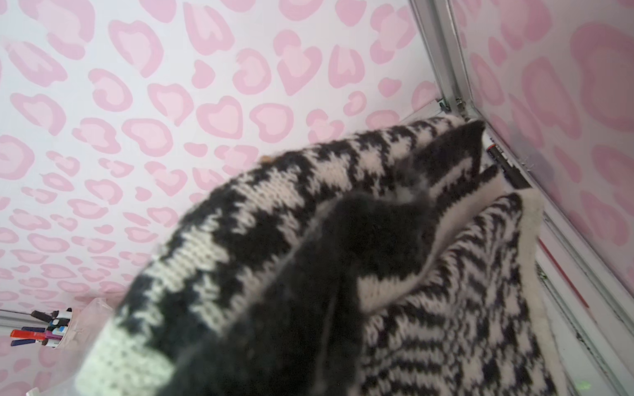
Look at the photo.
<question>Please compute the straight-line distance between the spot at pixel (120, 90) and the spot at pixel (314, 87). (in centimeters) Reply in plain English.</question>
<answer>Looks like 27.0 cm.</answer>
<question>Which is farther out, the spot at pixel (120, 90) or the spot at pixel (23, 197)? Reply in plain English.</question>
<answer>The spot at pixel (23, 197), I'd say.</answer>
<question>Is the spot at pixel (39, 150) further away from the camera than the spot at pixel (506, 50)? Reply YES or NO.</question>
<answer>YES</answer>
